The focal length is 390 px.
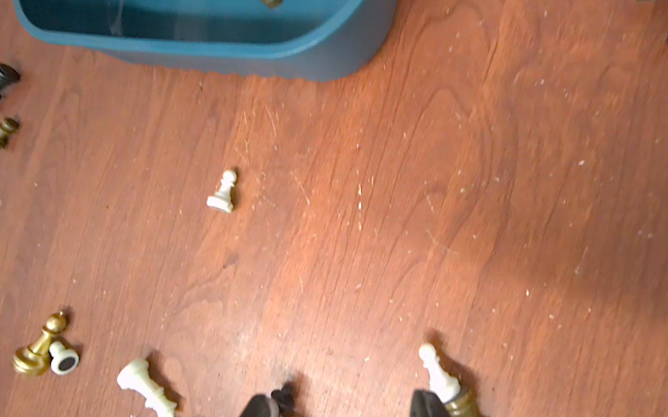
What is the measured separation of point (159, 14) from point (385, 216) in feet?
0.696

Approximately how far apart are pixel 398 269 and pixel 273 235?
79 mm

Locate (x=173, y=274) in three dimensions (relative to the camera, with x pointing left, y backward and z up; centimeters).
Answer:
(10.6, -26.6, -4.0)

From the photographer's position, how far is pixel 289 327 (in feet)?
0.757

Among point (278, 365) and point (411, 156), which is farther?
point (278, 365)

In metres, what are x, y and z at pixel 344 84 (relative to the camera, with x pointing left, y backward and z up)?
(-0.006, -0.226, 0.067)

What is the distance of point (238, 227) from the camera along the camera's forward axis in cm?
24.9

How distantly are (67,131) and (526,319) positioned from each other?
0.349 metres

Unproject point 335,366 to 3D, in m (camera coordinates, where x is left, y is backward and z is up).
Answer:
(-0.001, -0.218, -0.081)

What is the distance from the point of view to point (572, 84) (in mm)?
182

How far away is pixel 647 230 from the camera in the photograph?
0.168 m

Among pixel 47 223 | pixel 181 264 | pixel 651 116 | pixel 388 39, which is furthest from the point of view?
pixel 47 223

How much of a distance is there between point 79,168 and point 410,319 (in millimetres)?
271

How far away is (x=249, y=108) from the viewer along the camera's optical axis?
251mm

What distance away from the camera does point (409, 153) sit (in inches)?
8.25

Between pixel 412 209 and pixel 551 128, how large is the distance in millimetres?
76

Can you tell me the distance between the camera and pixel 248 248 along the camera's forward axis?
0.245m

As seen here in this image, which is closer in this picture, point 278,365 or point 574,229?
point 574,229

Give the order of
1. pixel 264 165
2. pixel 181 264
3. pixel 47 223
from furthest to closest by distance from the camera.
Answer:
pixel 47 223
pixel 181 264
pixel 264 165

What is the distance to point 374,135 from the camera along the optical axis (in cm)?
21.8

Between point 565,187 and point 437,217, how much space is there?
0.061m

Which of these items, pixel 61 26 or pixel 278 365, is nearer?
pixel 278 365

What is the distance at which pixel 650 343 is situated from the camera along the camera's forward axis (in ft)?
0.543
